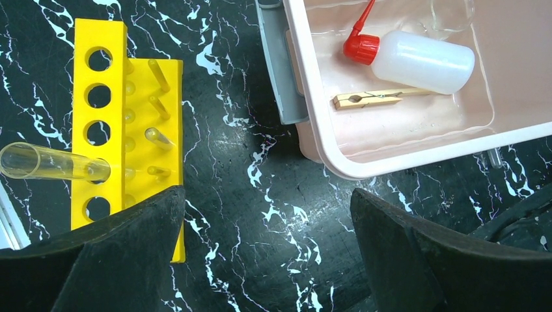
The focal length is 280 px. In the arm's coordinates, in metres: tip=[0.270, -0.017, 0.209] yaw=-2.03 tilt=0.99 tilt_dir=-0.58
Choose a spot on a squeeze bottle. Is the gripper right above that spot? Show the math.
Squeeze bottle: at (416, 61)
Going straight down, the gripper lands at: (239, 189)
Error right in the picture: about 0.197 m
Error up in the picture: about 0.148 m
Picture right, in the arm's axes = (cos(yaw), sin(yaw)) = (cos(-2.03), sin(-2.03)) = (-0.443, -0.896)
Picture up, in the arm's axes = (-sin(yaw), cos(yaw)) = (0.896, -0.443)
Move = error right * picture right + error up * picture up = 0.197 * (-0.443, -0.896) + 0.148 * (0.896, -0.443) = (0.045, -0.242) m
Target = tip + move = (0.270, -0.017) + (0.045, -0.242) = (0.315, -0.259) m
Length of the move = sqrt(0.045^2 + (-0.242)^2) = 0.246 m
Lined up (within 0.02 m)? 0.246 >= 0.02, so no
